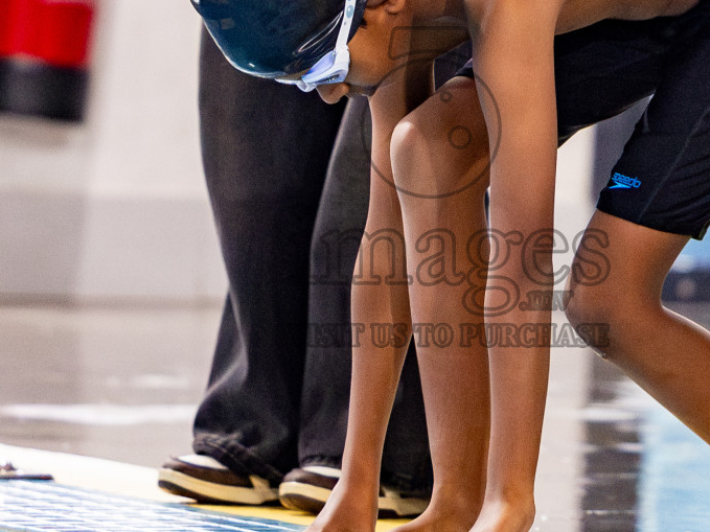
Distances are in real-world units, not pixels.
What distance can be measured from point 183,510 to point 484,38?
1.48 metres

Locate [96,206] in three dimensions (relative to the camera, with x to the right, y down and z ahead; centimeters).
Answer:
(-82, -19, 1236)

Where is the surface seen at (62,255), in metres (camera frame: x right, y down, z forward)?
(-0.93, -0.03, 12.36)

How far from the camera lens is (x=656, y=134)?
4405 millimetres

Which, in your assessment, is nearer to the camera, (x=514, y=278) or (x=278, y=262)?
(x=514, y=278)

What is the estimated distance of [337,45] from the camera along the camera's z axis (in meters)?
4.05

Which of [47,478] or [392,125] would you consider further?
[47,478]

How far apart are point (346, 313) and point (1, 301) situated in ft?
23.0

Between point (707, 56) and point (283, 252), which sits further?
point (283, 252)

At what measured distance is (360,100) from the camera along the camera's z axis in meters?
5.13

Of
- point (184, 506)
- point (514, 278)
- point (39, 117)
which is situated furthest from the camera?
point (39, 117)

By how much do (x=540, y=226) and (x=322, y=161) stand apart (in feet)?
5.54

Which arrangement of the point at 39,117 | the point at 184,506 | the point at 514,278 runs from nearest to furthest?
the point at 514,278 < the point at 184,506 < the point at 39,117

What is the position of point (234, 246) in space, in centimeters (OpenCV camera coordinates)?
(-17, -3, 548)

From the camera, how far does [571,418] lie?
323 inches

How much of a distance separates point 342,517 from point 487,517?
53 centimetres

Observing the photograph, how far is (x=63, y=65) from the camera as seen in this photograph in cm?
1205

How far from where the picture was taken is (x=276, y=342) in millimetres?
5457

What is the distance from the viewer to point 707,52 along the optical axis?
14.5ft

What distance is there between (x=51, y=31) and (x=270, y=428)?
663cm

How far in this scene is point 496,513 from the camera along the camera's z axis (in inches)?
154

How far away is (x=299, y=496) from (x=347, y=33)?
49.7 inches

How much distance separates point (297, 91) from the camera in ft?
17.9
